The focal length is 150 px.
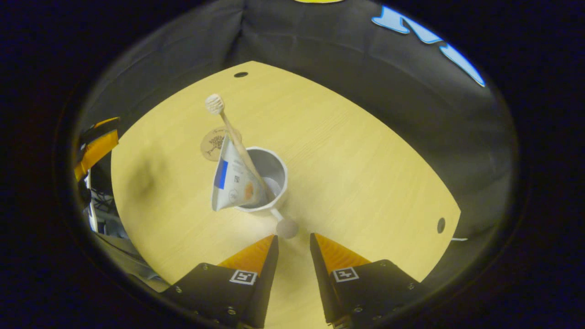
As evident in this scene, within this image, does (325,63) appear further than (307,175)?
Yes

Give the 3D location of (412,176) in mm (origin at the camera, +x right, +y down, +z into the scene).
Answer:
(307, 23, 289)

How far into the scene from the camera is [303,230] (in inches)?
8.87

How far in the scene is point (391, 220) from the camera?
23.6cm

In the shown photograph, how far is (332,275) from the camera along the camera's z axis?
0.064m

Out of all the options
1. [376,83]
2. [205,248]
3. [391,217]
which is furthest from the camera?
[376,83]

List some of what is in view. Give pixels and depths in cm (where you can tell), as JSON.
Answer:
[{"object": "cup", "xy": [279, 170]}, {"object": "coaster", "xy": [211, 142], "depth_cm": 28.3}, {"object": "knob", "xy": [287, 227], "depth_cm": 12.9}, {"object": "toothpaste", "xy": [231, 183], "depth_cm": 8.3}, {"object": "toothbrush", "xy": [231, 130]}, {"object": "desktop", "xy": [365, 160], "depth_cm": 29.7}]

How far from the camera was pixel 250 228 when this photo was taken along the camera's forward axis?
21.9cm

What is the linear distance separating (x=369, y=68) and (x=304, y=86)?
0.223 meters

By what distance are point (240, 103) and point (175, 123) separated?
0.701 ft

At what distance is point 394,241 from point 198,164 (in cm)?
45.1

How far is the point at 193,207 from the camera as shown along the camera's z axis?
22.1 centimetres

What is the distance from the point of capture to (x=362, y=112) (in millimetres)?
371

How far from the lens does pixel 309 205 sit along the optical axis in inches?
9.68

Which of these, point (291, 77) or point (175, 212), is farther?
point (291, 77)

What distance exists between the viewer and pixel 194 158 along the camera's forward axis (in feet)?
0.871

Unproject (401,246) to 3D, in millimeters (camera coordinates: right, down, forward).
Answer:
(231, 190, 208)

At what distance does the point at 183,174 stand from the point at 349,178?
0.347m
